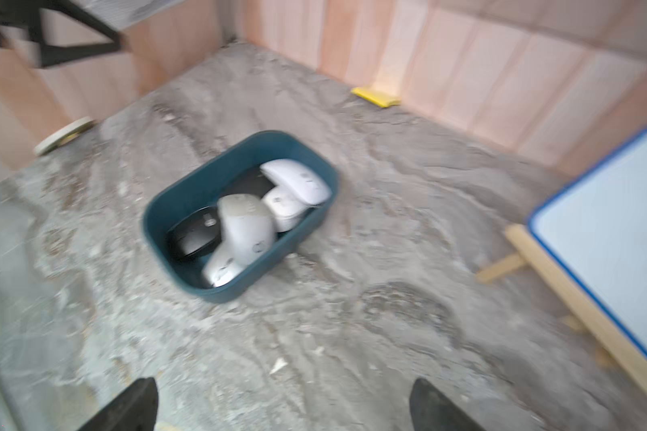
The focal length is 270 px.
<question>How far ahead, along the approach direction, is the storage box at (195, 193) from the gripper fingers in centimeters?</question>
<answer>31.8 cm</answer>
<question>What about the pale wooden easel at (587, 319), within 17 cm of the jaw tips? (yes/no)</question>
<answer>no</answer>
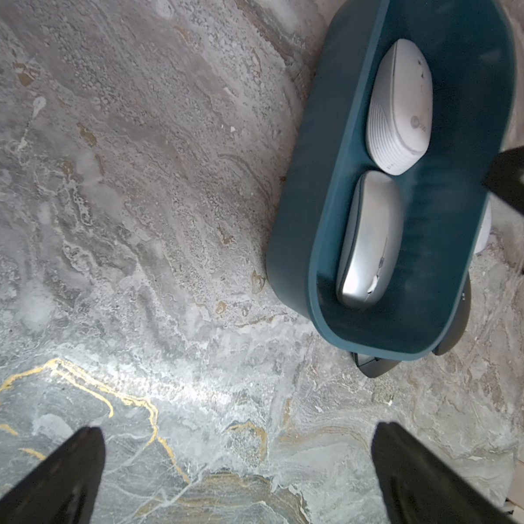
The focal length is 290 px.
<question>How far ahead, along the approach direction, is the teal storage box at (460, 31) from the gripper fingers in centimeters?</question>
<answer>19.7 cm</answer>
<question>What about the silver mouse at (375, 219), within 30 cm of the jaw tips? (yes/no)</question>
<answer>yes</answer>
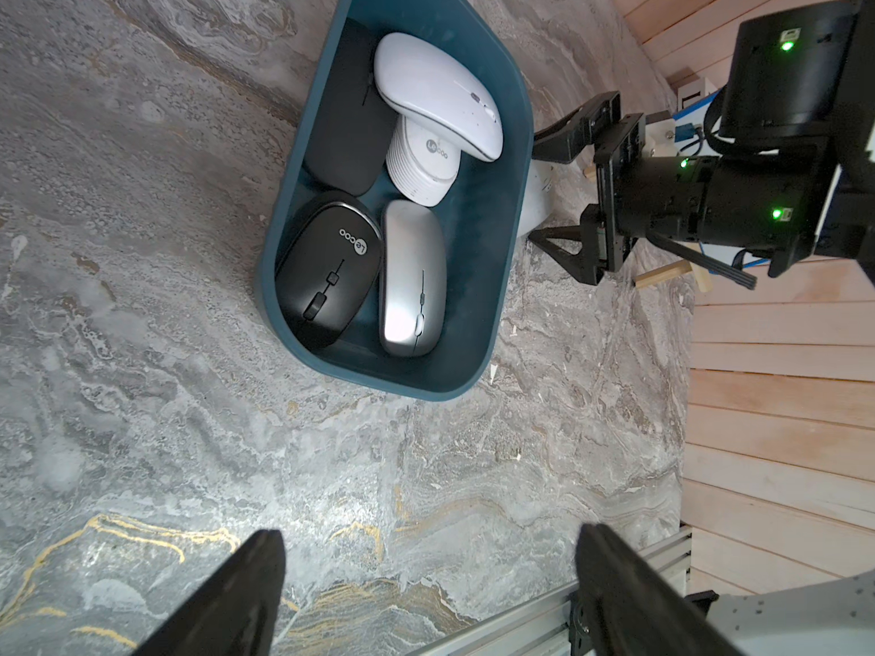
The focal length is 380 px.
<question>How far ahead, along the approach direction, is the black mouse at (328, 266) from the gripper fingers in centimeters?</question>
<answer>15.8 cm</answer>
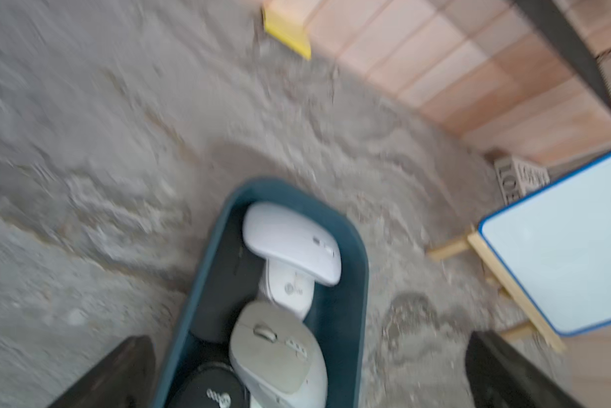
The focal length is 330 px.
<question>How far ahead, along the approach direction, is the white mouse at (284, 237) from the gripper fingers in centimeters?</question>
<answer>18.4 cm</answer>
